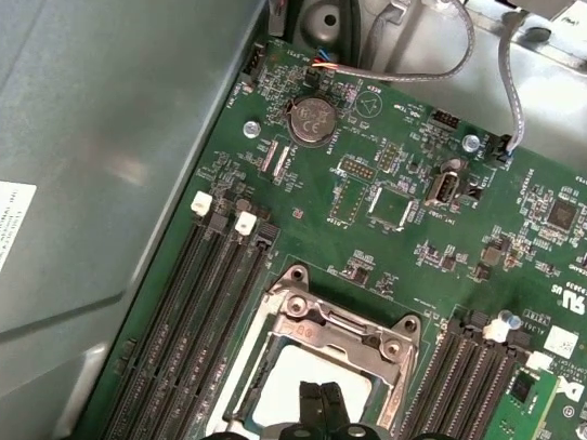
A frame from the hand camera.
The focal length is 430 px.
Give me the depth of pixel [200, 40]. 15.1cm.
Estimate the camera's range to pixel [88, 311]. 15.7cm.
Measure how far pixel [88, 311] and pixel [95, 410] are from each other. 6.6cm.
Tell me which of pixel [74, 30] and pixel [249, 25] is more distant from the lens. Pixel [249, 25].
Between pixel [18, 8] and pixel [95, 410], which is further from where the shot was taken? Pixel [95, 410].
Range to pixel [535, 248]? 19.4cm.
